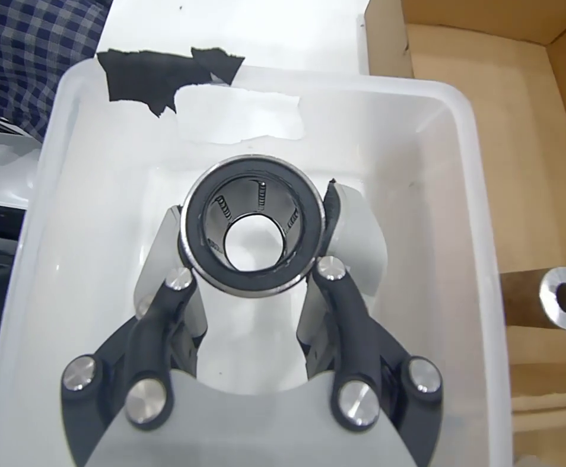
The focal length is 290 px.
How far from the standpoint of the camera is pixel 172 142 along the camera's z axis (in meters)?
0.18

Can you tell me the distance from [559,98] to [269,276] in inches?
13.85

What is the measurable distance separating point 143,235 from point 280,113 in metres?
0.13

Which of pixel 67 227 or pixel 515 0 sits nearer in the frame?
pixel 67 227

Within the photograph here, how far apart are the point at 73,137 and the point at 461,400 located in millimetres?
212

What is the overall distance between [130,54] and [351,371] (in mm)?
149

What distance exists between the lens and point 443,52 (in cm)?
25.2

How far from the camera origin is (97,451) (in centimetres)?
5.1

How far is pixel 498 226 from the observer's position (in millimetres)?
227

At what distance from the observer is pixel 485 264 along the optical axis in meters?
0.12

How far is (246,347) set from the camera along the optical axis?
195 mm

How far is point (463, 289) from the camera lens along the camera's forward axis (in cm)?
12.7

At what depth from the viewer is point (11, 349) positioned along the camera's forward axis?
0.10 metres

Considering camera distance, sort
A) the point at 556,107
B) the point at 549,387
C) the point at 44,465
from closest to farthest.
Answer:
the point at 44,465 → the point at 549,387 → the point at 556,107

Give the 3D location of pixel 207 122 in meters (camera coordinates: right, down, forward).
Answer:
(-0.045, -0.065, 0.157)

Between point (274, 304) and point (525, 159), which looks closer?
point (274, 304)

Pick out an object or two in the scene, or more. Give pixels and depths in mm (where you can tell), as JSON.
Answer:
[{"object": "clear plastic bin", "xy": [466, 189]}, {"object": "black linear bearing", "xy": [253, 228], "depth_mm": 209}]

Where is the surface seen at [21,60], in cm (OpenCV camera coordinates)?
(-30.7, -20.0, 27.6)
